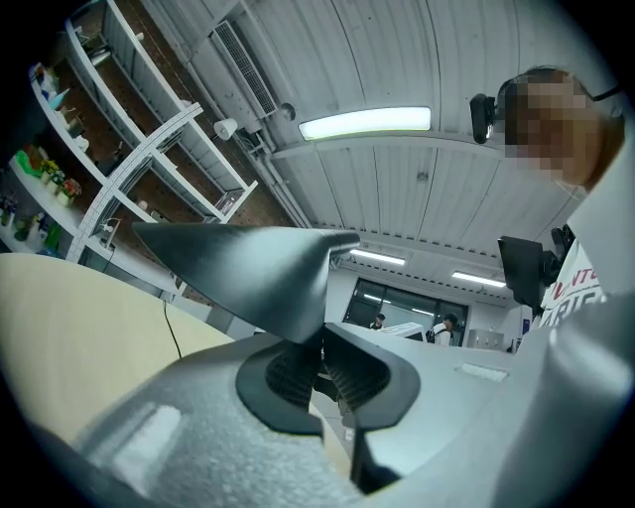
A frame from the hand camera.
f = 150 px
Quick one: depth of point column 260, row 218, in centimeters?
About 242 centimeters.
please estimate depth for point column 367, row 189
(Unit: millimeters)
About 2048 millimeters.
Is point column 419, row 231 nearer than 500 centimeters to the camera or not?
Yes.
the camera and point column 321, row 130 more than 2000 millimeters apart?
No.
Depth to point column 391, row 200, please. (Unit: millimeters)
About 2022 millimeters.
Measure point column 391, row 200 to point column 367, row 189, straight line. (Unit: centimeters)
About 40 centimeters.
